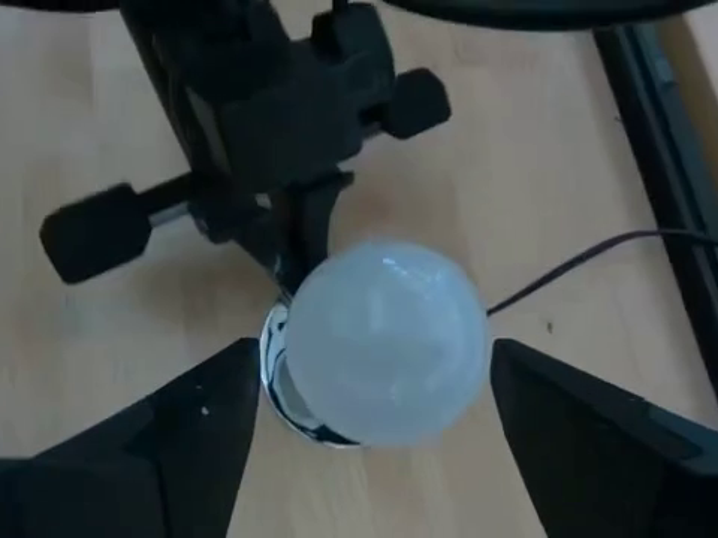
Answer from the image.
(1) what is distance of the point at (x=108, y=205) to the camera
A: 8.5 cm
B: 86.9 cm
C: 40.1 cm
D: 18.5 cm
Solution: D: 18.5 cm
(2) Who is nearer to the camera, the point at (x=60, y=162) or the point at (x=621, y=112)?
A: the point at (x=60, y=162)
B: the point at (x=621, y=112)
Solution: A: the point at (x=60, y=162)
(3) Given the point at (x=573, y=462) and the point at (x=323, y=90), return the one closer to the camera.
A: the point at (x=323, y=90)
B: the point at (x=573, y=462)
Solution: B: the point at (x=573, y=462)
